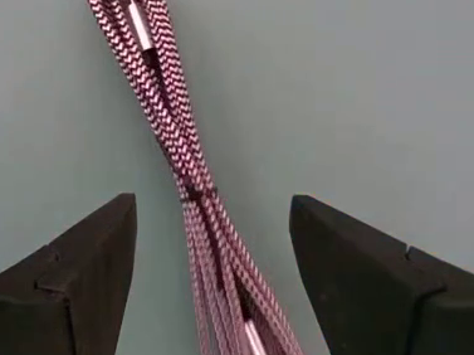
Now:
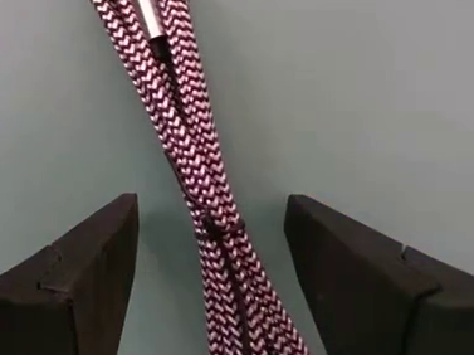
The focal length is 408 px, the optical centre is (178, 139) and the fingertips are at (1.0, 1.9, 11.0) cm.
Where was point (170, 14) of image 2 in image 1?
[158, 32]
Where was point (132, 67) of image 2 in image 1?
[130, 72]
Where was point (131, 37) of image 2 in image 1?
[128, 49]
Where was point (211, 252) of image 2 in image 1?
[192, 211]
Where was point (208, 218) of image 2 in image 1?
[189, 184]
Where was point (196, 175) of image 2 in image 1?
[180, 152]
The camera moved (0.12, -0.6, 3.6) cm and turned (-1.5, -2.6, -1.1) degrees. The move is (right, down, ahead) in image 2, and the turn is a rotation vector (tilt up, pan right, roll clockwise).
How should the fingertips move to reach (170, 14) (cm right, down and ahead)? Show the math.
Match in image 1: (158, 32)
Lens distortion: small
With the camera's turn undone = (158, 32) rotated by (1.5, 2.6, 1.1) degrees = (179, 20)
Shift in x = 179 - 170 = 9 px, too small to triangulate
Estimated depth ~ 11.1 cm
Right of the camera = (x - centre x) * depth / focal length = (170 - 178) * 11.1 / 408 = -0.2 cm
Down from the camera = (y - centre y) * depth / focal length = (14 - 139) * 11.1 / 408 = -3.4 cm
From the fingertips = (right, down, depth) - fingertips = (-0.2, -3.4, 11.1) - (1.0, 1.9, 11.0) = (-1.2, -5.3, 0.1) cm
Is that point where the fingertips would close? no
